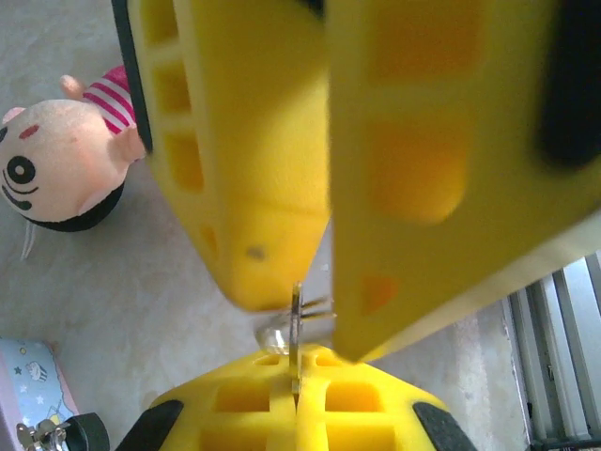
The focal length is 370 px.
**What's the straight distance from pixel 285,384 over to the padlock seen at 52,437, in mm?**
260 mm

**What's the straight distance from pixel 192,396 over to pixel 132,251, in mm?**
298 mm

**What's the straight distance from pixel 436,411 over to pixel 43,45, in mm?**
556 mm

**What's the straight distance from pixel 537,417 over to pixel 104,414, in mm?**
327 mm

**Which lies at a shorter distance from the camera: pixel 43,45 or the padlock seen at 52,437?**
the padlock seen at 52,437

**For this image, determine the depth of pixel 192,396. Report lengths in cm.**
6.6 cm

